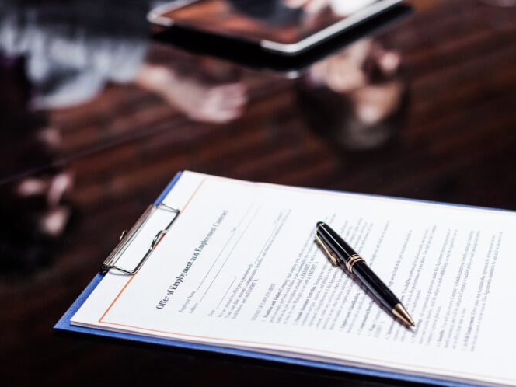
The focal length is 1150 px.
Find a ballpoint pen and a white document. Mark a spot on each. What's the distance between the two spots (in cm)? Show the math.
Ballpoint pen: pixel (359, 270), depth ≈ 72.0 cm
White document: pixel (325, 311), depth ≈ 70.3 cm
Offset across the image ≈ 3.3 cm
Depth offset = 72.0 - 70.3 = 1.7 cm
Total distance = √(offset across the image² + depth offset²) = √(3.3² + 1.7²) = 3.7 cm
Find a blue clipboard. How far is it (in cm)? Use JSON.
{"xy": [364, 371], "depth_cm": 67.0}
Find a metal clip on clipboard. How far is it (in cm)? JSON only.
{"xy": [130, 238], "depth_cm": 78.5}
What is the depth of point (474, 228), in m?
0.766
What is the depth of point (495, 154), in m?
0.868
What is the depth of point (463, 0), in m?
1.170
